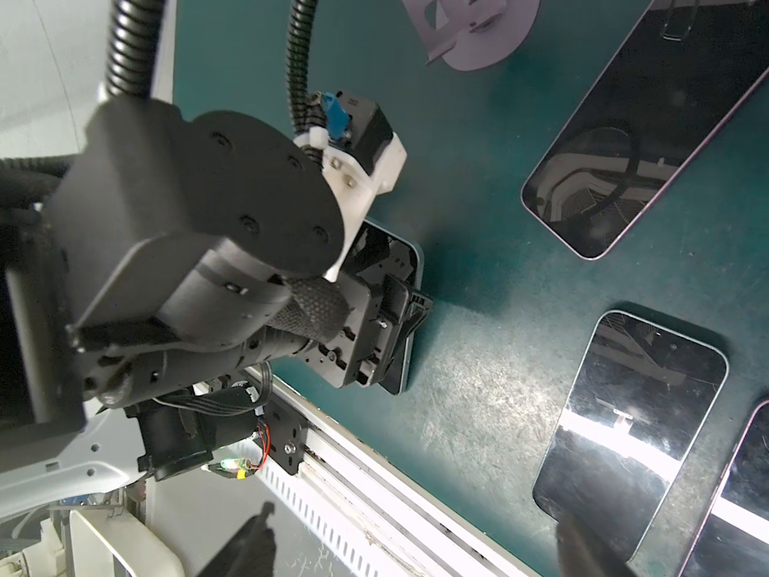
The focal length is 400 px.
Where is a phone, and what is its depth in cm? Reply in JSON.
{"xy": [717, 28], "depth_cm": 20.7}
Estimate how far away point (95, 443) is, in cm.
33.4
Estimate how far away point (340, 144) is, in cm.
20.8
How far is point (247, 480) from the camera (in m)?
0.533
